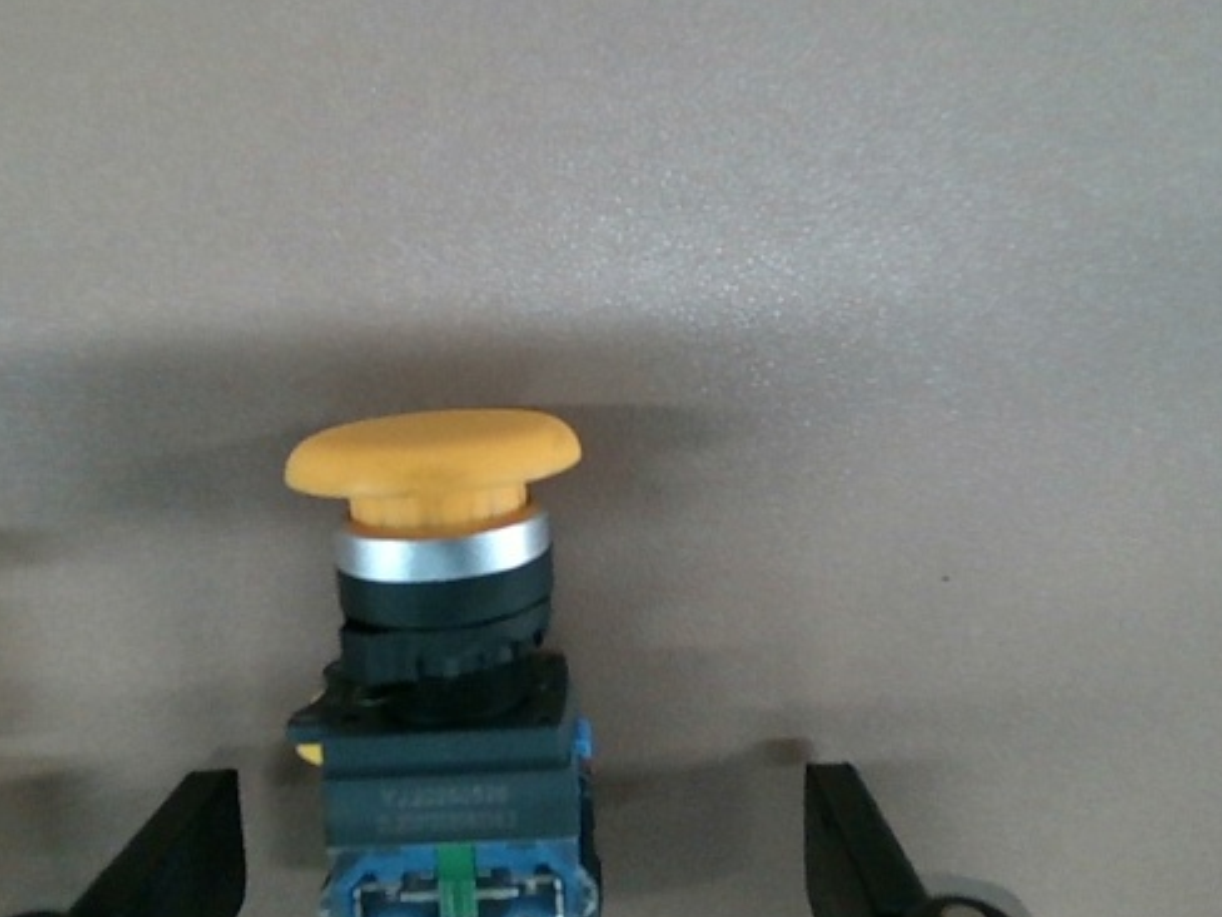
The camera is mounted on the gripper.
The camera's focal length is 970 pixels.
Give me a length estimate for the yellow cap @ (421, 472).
About 0.037 meters.
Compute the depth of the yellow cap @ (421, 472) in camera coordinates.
About 0.125 meters.
